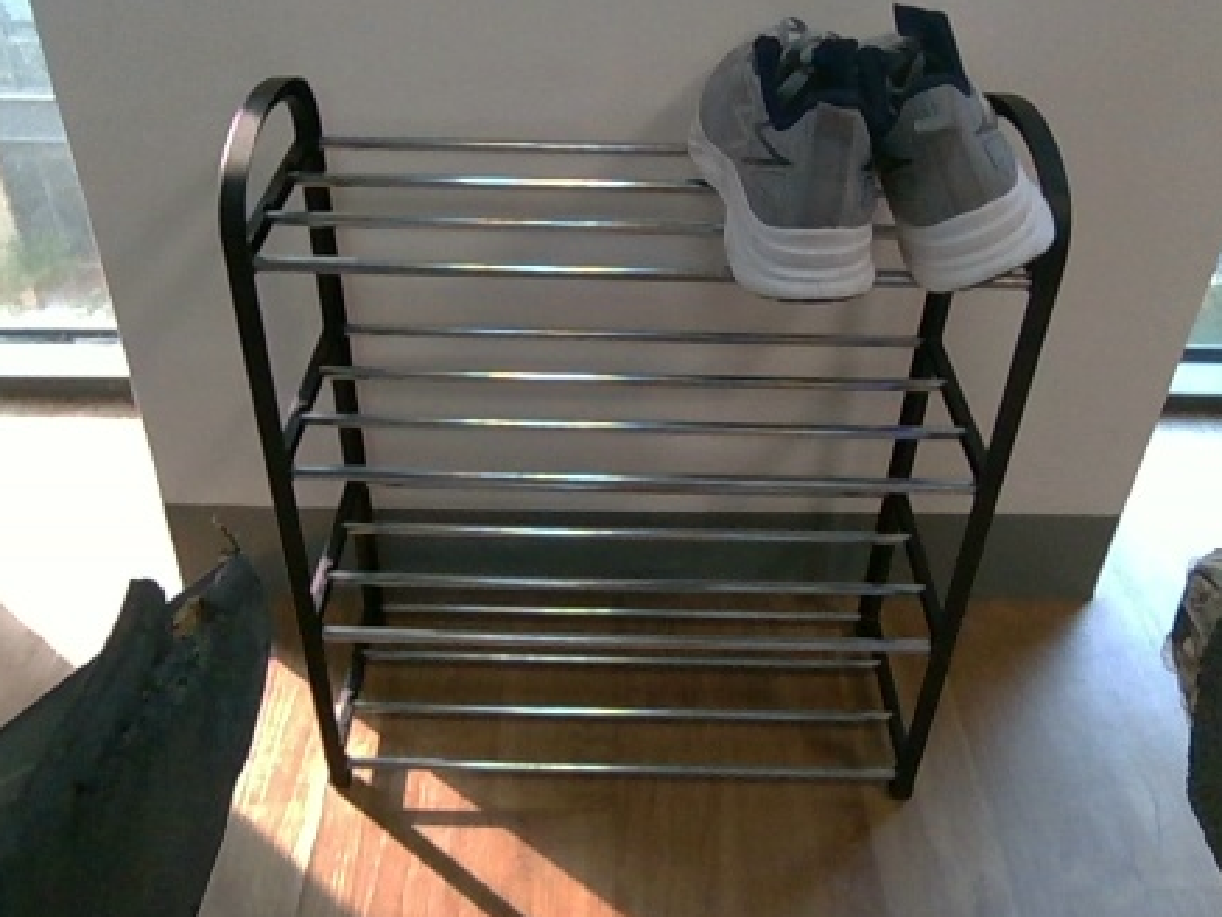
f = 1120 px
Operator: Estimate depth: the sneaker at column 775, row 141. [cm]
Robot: 55.7 cm.
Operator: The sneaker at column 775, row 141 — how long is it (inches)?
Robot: 5.4 in.
